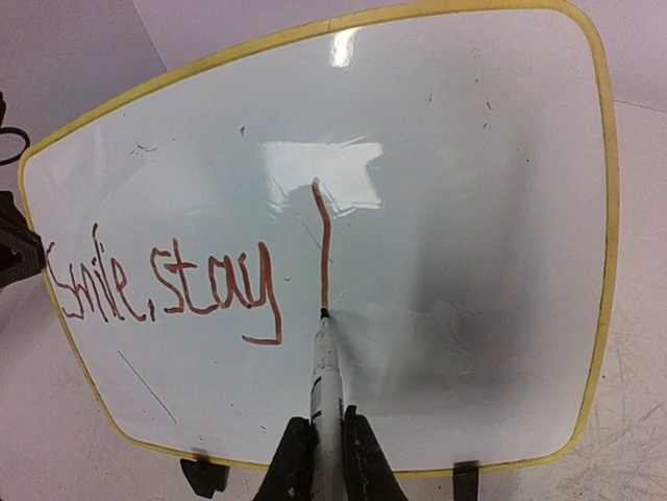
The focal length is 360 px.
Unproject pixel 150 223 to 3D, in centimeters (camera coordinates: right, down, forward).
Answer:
(-7.9, -1.3, 14.8)

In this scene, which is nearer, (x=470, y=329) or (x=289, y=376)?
(x=470, y=329)

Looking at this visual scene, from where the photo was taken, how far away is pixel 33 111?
1.462ft

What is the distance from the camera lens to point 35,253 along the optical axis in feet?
0.549

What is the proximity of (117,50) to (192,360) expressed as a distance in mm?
699

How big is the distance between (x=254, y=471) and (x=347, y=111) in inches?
8.60

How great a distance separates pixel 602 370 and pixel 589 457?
61 millimetres

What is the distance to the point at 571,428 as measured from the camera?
13.3 cm

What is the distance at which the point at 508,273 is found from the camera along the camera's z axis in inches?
4.73

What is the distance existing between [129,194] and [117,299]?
5.9cm

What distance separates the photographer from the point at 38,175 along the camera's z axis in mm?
157

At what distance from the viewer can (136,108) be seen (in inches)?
5.16

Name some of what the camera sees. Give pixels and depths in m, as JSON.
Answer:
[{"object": "white marker", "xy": [326, 381], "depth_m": 0.105}, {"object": "board", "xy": [469, 188], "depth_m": 0.115}, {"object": "letters", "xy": [167, 284], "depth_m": 0.156}]

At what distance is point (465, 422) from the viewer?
14.5cm

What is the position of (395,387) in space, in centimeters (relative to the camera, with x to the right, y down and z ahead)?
(3.0, 5.8, 14.6)

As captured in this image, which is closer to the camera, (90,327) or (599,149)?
(599,149)

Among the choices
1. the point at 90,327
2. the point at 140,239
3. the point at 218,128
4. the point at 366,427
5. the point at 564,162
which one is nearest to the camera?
the point at 366,427

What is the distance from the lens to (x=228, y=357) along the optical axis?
0.161 m
